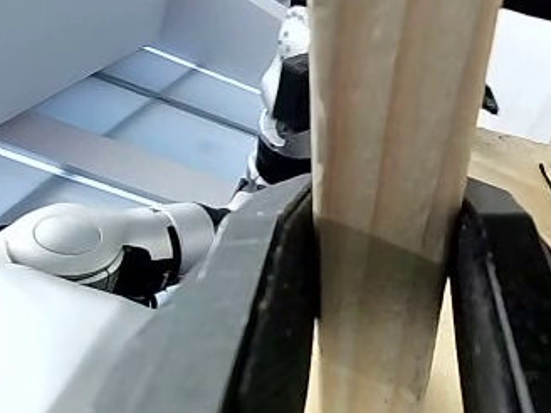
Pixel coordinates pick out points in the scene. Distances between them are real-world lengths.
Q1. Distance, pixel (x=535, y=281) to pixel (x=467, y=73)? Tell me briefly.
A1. Close to 2.9 centimeters.

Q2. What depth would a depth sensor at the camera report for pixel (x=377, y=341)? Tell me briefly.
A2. Roughly 9.5 centimeters.

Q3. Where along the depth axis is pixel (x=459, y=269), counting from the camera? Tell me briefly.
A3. 7.8 centimeters or so.

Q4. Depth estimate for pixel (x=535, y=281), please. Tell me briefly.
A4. I'd say 6.2 centimeters.

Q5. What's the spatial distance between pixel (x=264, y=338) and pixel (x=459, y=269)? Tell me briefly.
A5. Close to 3.3 centimeters.

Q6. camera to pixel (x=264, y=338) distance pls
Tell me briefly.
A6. The depth is 6.4 centimeters.

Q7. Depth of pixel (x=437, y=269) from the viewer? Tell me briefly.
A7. Pixel (x=437, y=269) sits about 8.1 centimeters away.

